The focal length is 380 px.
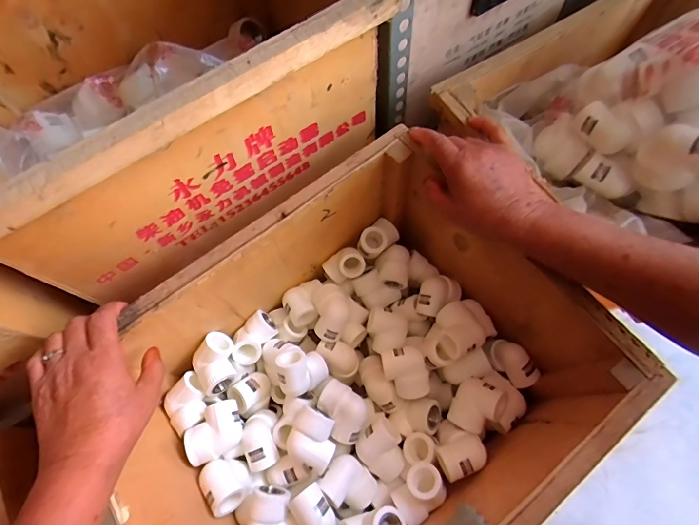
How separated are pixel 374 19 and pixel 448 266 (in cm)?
30.3

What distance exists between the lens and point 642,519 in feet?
1.604

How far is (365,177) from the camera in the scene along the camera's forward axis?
1.370 feet

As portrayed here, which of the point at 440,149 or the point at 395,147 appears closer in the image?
the point at 440,149

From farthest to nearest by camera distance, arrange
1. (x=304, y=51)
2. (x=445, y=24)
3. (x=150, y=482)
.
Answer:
(x=445, y=24)
(x=150, y=482)
(x=304, y=51)

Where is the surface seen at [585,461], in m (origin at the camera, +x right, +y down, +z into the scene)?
(0.180, 0.152, 0.290)

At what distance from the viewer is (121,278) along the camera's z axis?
1.330 ft

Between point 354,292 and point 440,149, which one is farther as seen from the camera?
point 354,292

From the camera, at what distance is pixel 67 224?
1.033ft

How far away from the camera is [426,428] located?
45.2 cm

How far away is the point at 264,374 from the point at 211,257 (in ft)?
0.657

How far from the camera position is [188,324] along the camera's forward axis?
0.415 meters

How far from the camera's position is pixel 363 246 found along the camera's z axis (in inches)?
19.63

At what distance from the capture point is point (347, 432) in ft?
1.421

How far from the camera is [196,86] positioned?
29.1 centimetres

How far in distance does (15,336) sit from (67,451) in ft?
0.449

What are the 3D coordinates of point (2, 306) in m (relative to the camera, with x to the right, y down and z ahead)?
(-0.311, 0.039, 0.339)

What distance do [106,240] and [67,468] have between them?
0.190 meters

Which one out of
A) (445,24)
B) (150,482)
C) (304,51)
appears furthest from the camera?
(445,24)

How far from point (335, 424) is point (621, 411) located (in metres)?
0.279

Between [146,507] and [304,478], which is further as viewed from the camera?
[304,478]

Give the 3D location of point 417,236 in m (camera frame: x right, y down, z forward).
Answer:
(0.096, -0.036, 0.533)

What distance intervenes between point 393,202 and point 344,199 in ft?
0.236
